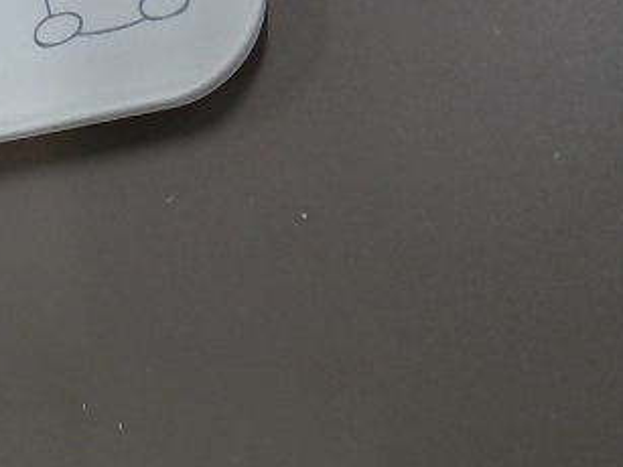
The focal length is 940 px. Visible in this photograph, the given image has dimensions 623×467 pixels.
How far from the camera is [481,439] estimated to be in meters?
0.267

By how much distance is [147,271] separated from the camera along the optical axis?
0.994 feet

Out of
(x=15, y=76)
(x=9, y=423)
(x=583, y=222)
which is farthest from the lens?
(x=15, y=76)

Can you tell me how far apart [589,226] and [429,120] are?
56 millimetres

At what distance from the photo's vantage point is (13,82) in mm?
329

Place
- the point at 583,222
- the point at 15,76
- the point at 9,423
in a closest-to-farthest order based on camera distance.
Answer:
1. the point at 583,222
2. the point at 9,423
3. the point at 15,76

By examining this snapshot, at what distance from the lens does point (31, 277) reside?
0.313m

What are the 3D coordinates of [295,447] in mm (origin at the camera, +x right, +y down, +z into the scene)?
(-5, 64, 279)

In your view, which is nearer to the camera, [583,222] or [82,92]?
[583,222]

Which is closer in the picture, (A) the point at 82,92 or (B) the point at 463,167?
(B) the point at 463,167

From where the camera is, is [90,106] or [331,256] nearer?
[331,256]

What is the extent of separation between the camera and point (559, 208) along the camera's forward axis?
0.906 ft

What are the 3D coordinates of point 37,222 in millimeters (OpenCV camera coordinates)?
(-95, -4, 317)

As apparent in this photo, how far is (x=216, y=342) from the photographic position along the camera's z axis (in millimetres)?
292

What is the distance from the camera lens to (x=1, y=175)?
1.066ft

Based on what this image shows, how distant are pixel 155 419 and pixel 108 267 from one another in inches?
2.10

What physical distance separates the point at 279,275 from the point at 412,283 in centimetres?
4.1

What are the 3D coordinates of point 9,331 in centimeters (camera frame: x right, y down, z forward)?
(-10.3, 3.3, 31.0)

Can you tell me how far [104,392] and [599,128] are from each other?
0.554 feet

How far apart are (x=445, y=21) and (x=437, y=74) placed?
17mm

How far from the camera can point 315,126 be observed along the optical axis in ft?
0.983

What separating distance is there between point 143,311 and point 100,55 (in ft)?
0.301

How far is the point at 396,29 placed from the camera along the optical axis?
300mm
